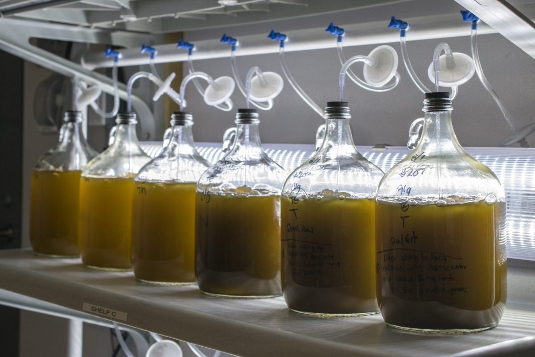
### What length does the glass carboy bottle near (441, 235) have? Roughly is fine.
roughly 0.3 metres

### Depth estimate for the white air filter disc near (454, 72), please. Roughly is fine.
roughly 1.4 metres

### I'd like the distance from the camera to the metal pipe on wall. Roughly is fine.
roughly 1.7 metres

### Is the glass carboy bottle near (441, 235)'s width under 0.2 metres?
yes

